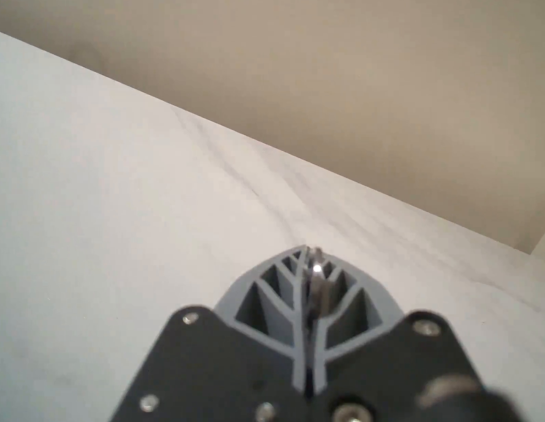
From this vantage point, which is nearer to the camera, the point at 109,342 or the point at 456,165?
the point at 109,342

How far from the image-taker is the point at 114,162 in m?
0.427

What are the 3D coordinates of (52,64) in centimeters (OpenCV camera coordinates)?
(-47.6, -29.9, 64.8)

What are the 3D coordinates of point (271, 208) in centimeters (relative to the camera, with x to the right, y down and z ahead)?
(-0.2, -0.1, 50.2)

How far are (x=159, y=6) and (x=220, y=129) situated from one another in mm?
377

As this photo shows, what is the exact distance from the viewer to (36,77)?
1.807ft

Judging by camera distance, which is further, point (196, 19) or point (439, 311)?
point (196, 19)

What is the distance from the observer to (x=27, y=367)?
0.177 m

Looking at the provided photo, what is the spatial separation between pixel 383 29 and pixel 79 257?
2.915 feet

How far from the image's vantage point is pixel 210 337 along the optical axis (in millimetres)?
78

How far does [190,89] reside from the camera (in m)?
0.885

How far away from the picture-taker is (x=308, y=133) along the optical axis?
0.951m

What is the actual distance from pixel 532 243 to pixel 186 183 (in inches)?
55.82

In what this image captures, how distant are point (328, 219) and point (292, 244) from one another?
5.58 inches

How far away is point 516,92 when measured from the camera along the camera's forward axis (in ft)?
2.977

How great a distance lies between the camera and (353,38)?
827 mm

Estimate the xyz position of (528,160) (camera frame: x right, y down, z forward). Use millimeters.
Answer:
(910, -161, 1028)

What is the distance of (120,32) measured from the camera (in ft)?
2.655

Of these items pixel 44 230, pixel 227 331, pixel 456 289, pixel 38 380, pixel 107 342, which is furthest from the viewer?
pixel 456 289

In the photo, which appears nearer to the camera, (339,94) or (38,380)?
(38,380)

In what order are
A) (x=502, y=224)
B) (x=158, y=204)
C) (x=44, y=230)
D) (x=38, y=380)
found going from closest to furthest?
1. (x=38, y=380)
2. (x=44, y=230)
3. (x=158, y=204)
4. (x=502, y=224)

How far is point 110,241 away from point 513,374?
1.524 feet

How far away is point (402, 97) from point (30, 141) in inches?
35.21
